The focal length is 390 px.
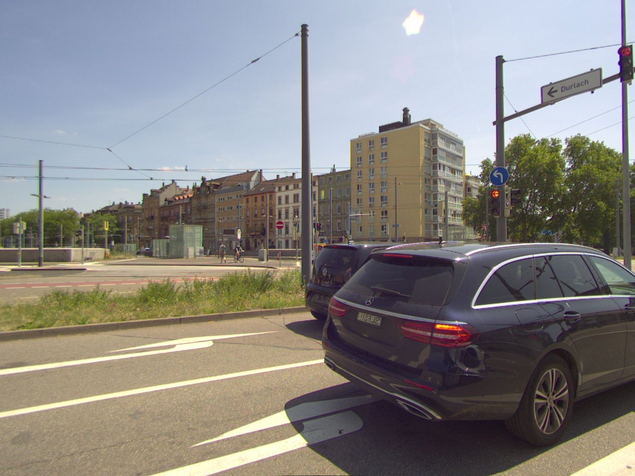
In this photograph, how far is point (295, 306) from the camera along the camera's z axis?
320 inches

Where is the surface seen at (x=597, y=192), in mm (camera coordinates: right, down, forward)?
(44081, -6939, 61122)

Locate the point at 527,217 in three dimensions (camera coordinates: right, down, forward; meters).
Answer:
(34.79, -3.20, 64.36)

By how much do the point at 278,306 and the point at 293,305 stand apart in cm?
31

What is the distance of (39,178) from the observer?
2744 cm

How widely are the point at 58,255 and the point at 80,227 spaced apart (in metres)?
5.22

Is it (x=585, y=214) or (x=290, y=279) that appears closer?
(x=290, y=279)

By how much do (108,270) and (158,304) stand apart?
1622cm

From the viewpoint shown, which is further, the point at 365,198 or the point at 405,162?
the point at 365,198

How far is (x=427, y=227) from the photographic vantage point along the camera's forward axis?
238ft

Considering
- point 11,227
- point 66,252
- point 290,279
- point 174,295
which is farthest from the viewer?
point 66,252

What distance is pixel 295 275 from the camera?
1204 cm

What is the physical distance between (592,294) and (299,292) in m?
6.68

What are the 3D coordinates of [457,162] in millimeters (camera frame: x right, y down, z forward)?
(28582, -14797, 79593)

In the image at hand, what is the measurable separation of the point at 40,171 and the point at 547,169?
62.7 m

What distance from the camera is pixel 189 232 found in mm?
51341

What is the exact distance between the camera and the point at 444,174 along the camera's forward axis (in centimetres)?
7477

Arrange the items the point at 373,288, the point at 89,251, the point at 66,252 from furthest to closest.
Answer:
the point at 89,251
the point at 66,252
the point at 373,288

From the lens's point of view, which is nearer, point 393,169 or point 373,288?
point 373,288

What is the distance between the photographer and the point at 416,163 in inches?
2752

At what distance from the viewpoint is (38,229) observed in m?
27.3

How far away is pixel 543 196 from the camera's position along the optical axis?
206 ft

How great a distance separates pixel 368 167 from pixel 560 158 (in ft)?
108
